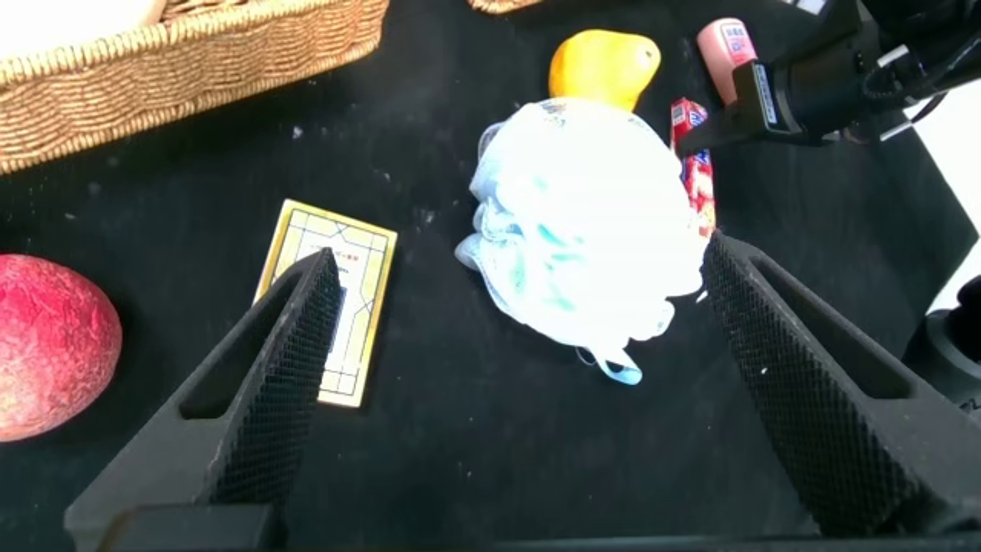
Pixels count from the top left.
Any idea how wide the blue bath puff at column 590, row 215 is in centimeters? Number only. 15.0
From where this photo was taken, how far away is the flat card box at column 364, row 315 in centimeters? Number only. 26.4
